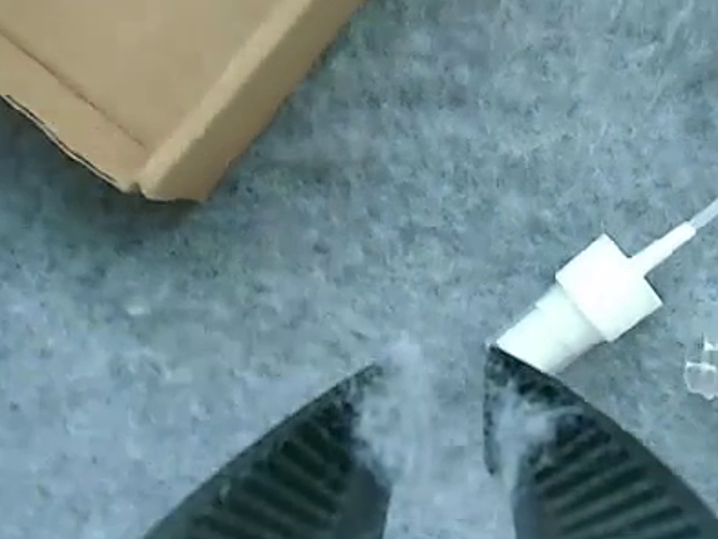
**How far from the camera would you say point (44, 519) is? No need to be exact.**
23 centimeters

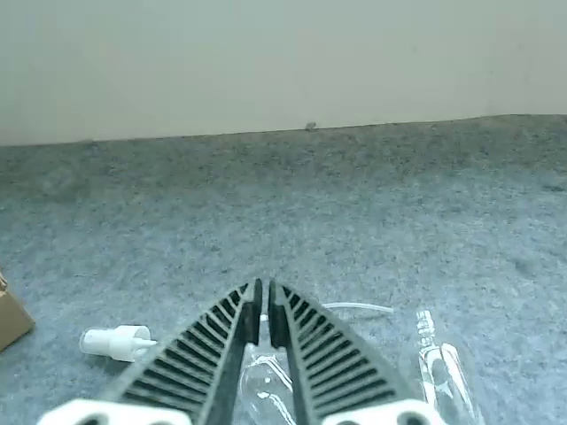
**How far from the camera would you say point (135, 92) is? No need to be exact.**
44 centimeters

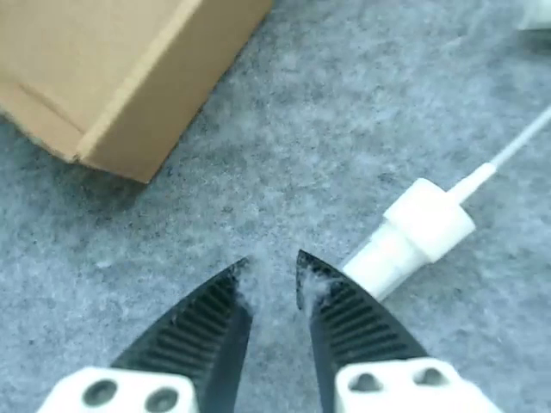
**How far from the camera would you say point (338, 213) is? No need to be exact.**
14 centimeters

